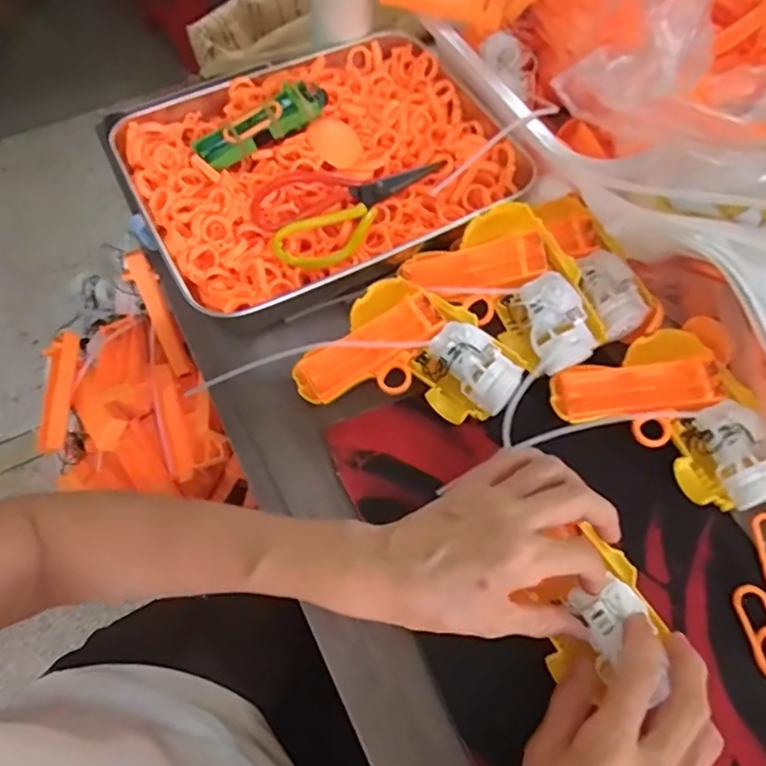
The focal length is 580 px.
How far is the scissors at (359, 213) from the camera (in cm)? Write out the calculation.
Edge pixels: (252, 217), (443, 163)
Actual size across the view ≈ 16.5 cm
Apparent size = √((443 − 252)² + (217 − 163)²) = 198 px
Depth = focal length × actual size / apparent size = 580 × 16.5 / 198 = 48.3 cm
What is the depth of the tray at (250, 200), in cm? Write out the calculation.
Edge pixels: (157, 247), (481, 108)
Actual size across the view ≈ 29.8 cm
Apparent size = √((481 − 157)² + (247 − 108)²) = 353 px
Depth = focal length × actual size / apparent size = 580 × 29.8 / 353 = 49.0 cm
